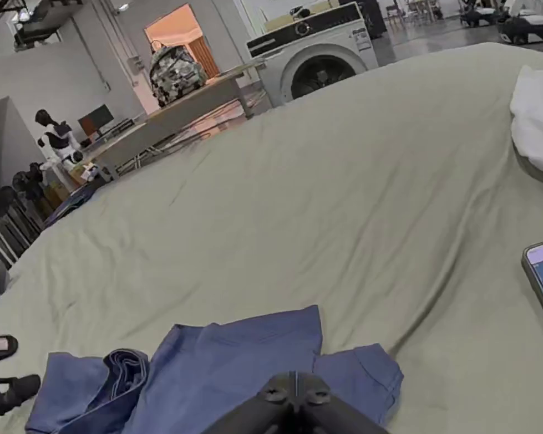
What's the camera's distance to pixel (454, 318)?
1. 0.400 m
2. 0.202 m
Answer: 2. 0.202 m
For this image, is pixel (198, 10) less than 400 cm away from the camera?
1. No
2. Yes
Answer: 1. No
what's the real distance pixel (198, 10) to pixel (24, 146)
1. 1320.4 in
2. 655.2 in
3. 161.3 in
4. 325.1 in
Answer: 3. 161.3 in
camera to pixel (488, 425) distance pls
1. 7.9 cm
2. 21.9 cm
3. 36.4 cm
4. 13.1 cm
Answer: 4. 13.1 cm
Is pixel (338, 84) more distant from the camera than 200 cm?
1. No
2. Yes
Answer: 1. No
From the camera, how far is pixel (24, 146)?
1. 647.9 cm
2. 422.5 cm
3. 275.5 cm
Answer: 2. 422.5 cm
